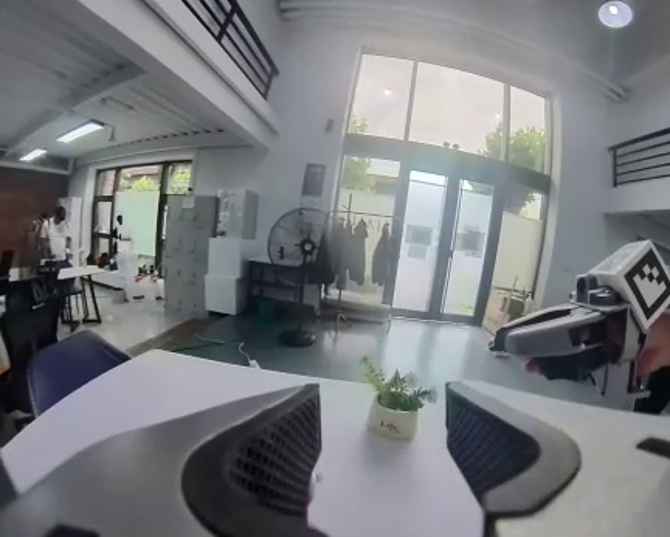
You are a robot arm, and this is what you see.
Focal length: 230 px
Need depth of point (312, 261) from the camera. In feet, please. Reply in plain English.
Answer: Around 10.9 ft.
Point (312, 261) is how far from point (393, 301), in feet? Reply in plain English.
Answer: About 4.8 ft, straight-line.
dist point (312, 227) to point (310, 126), in feet? Reply in plain English.
Answer: ~5.1 ft
